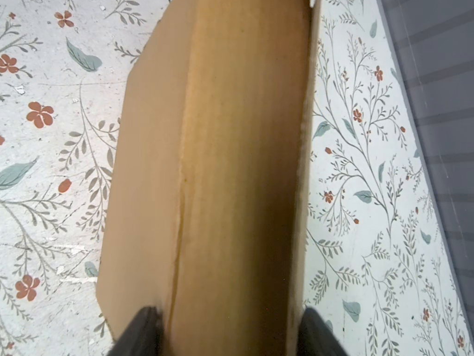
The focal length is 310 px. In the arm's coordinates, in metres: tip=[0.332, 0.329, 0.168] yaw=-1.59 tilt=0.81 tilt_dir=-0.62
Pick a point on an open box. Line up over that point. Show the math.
Open box: at (243, 116)
Spot straight below the gripper: (222, 323)
Offset right in the picture ~ 0.007 m
Offset up in the picture ~ 0.061 m
Picture right, in the arm's axes = (cos(yaw), sin(yaw)) = (cos(-1.59), sin(-1.59)) = (-0.019, -1.000)
Picture up, in the arm's axes = (-sin(yaw), cos(yaw)) = (1.000, -0.019)
Move = offset right * picture right + offset up * picture up = 0.007 * (-0.019, -1.000) + 0.061 * (1.000, -0.019) = (0.061, -0.008) m
New position = tip + move = (0.332, 0.329) + (0.061, -0.008) = (0.393, 0.321) m
Length of the move = sqrt(0.061**2 + (-0.008)**2) = 0.062 m
Lined up before the move (within 0.02 m)? 0.062 >= 0.02, so no
